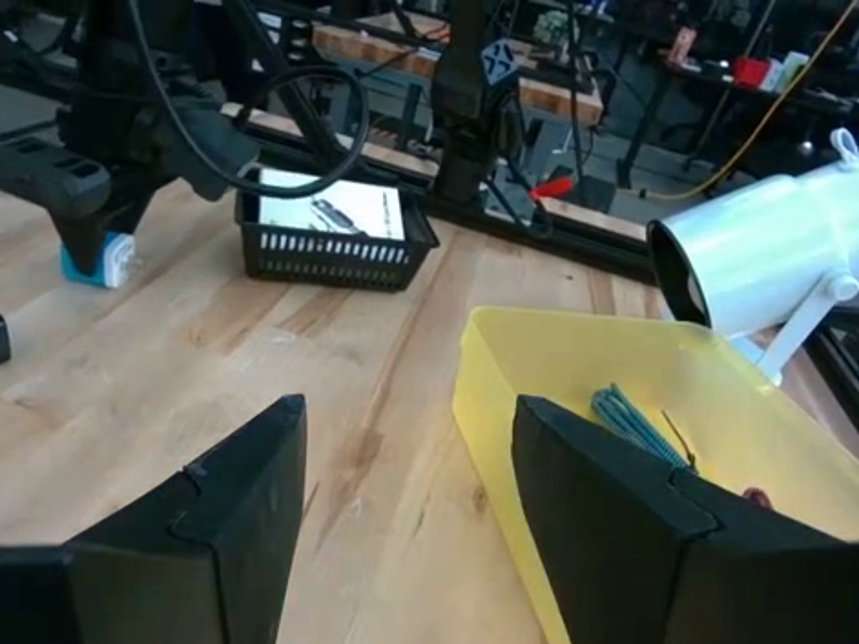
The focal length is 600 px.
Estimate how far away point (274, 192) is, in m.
0.380
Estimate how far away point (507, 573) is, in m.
0.286
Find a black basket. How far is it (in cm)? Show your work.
Pixel: (289, 254)
Edges: (243, 243), (438, 241)
Apparent size = √((438 - 243)² + (243 - 241)²) = 195 px
Real size ≈ 14.7 cm
Depth = focal length · real size / apparent size = 600 · 14.7 / 195 = 45.2 cm
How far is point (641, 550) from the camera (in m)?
0.066
